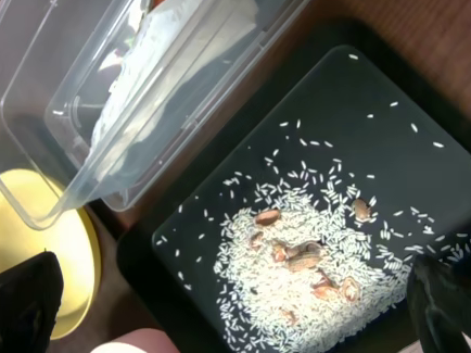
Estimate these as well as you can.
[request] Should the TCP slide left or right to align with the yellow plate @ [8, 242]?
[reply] left
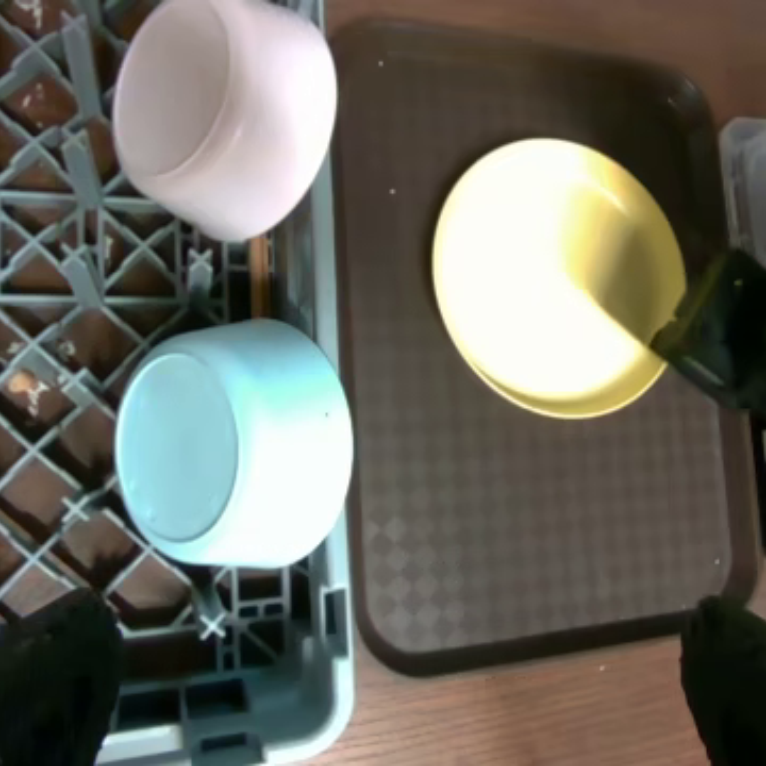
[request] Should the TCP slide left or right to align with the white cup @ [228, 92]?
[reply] left
